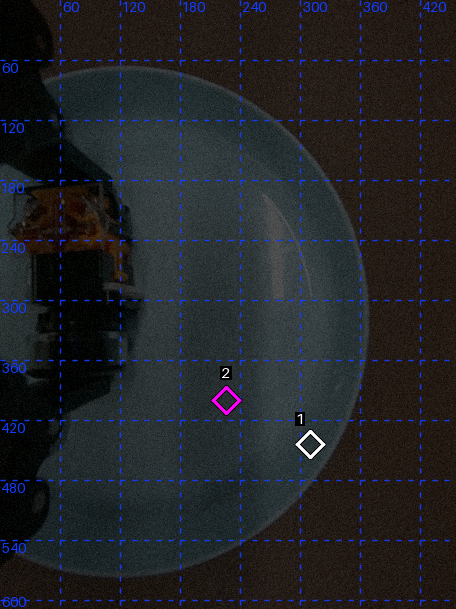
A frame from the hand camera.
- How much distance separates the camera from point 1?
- 0.130 metres
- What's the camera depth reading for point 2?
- 0.143 metres
